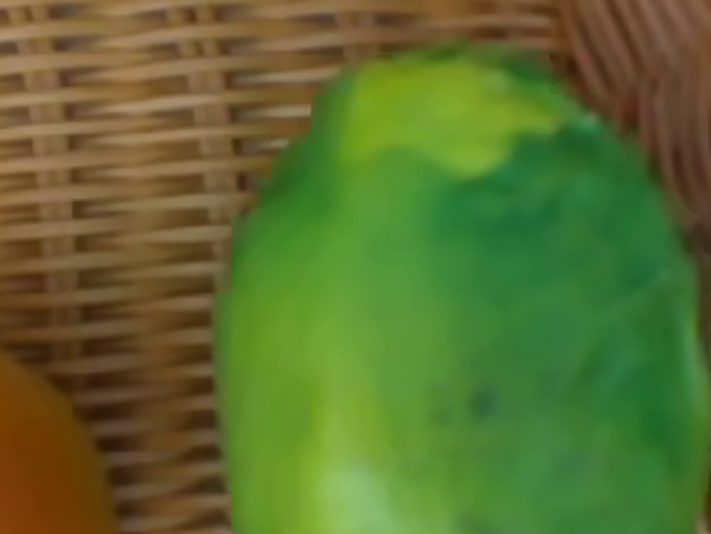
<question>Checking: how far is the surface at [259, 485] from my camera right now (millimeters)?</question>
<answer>190</answer>
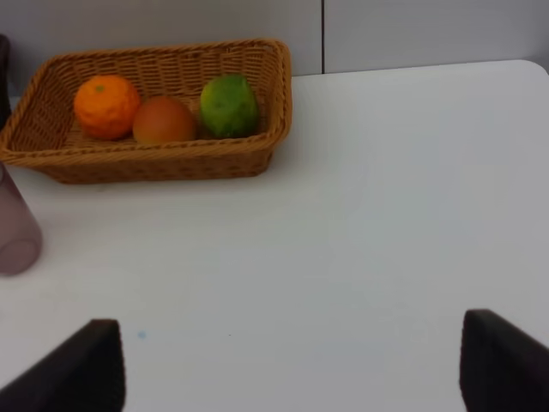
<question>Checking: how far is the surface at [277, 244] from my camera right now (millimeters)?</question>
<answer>482</answer>
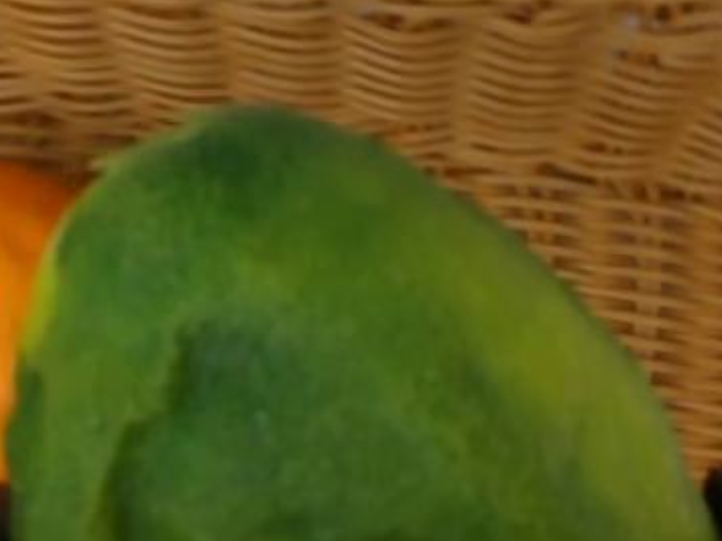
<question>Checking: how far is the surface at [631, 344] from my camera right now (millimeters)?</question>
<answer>294</answer>
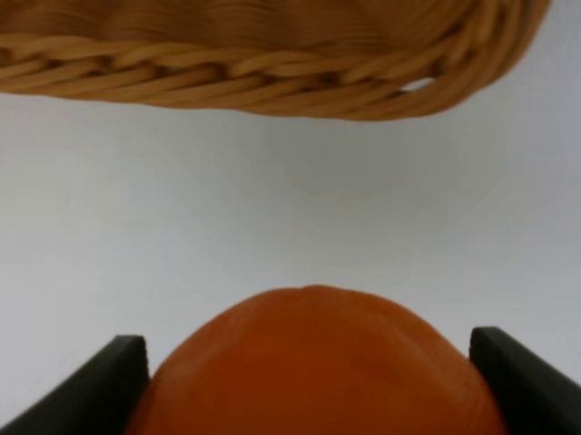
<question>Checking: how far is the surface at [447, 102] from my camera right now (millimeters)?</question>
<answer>155</answer>
